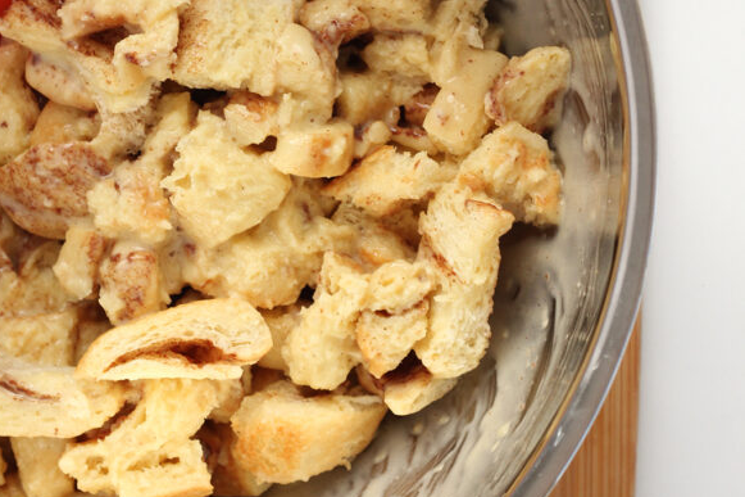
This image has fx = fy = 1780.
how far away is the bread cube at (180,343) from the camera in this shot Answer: 42.8 cm.
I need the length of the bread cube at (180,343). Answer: 4.6 cm.
